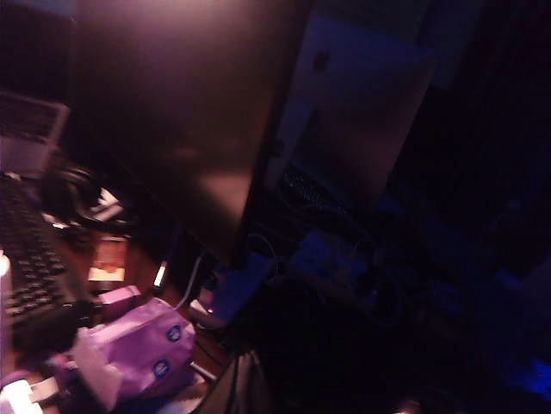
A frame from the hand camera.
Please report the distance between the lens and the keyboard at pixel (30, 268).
65.1 cm
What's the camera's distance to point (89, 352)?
49.9 cm
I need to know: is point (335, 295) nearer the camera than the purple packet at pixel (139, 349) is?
no
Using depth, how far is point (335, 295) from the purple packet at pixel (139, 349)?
44.9 cm
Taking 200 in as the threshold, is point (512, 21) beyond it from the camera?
no
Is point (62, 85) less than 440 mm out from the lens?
no
